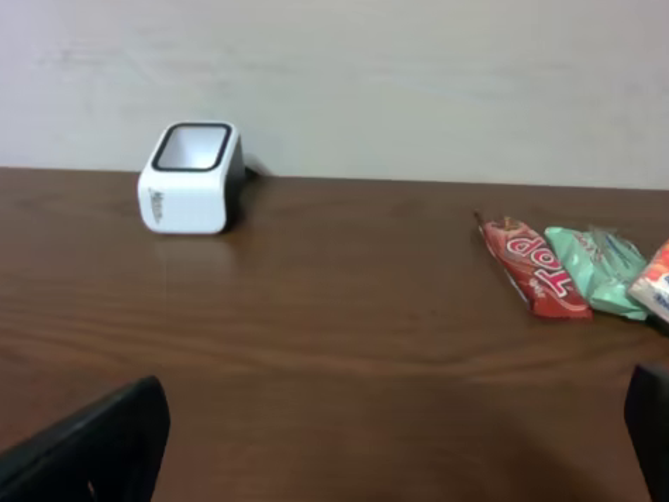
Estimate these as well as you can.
For the red bar versus the white barcode scanner in the camera frame, the vertical direction is down.
With respect to the white barcode scanner, the red bar is positioned to the right in the frame.
direction to move the mint-green packet to reach the white barcode scanner, left or right: left
the on-screen vertical direction for getting the white barcode scanner to the mint-green packet is down
